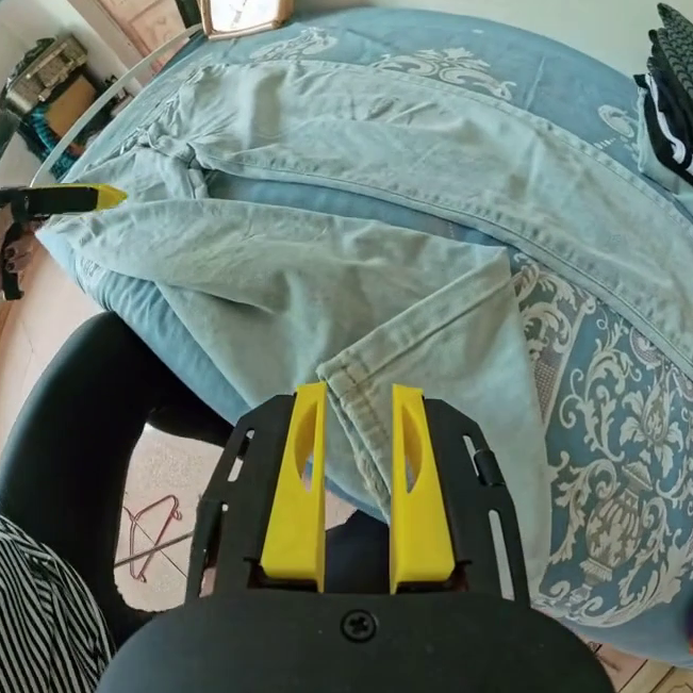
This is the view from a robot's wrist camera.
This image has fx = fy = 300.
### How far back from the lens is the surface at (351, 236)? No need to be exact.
0.25 meters.

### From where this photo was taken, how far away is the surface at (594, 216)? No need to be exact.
0.22 meters.

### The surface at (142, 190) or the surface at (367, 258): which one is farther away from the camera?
The surface at (142, 190).

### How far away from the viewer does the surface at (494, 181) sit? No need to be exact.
0.25 meters.

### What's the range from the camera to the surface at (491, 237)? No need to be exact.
0.24 meters.

